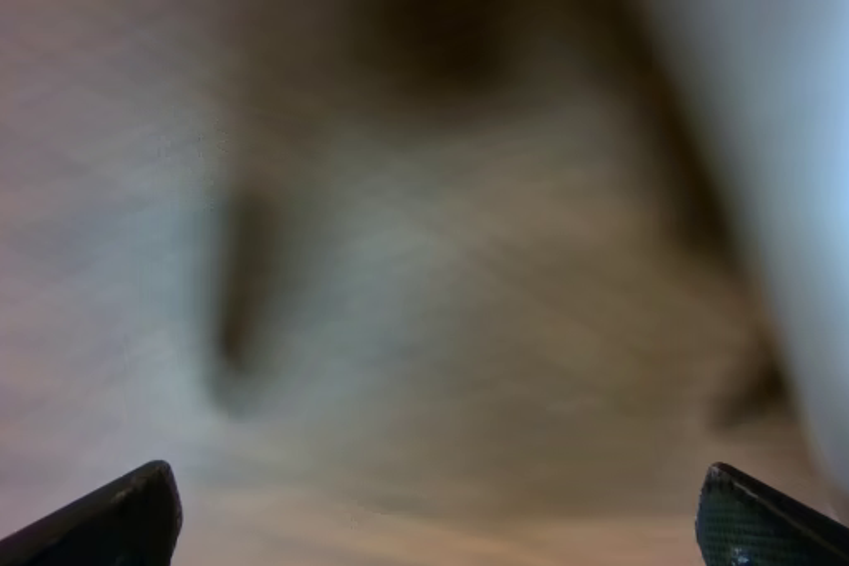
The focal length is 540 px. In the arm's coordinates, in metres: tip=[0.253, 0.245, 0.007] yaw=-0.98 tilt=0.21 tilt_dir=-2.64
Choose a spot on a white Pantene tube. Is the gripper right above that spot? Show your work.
White Pantene tube: pixel (821, 81)
Where the gripper would land: (436, 428)
Error right in the picture ≈ 0.048 m
Error up in the picture ≈ 0.066 m
Picture right, in the arm's axes = (cos(yaw), sin(yaw)) = (cos(-0.98), sin(-0.98)) = (0.557, -0.830)
Picture up, in the arm's axes = (-sin(yaw), cos(yaw)) = (0.830, 0.557)
Move = error right × picture right + error up × picture up = 0.048 × (0.557, -0.830) + 0.066 × (0.830, 0.557) = (0.082, -0.003) m
New position = tip + move = (0.253, 0.245) + (0.082, -0.003) = (0.335, 0.242) m
Length of the move = √(0.082² + (-0.003)²) = 0.082 m
Lined up (within 0.02 m)? 0.082 ≥ 0.02, so no
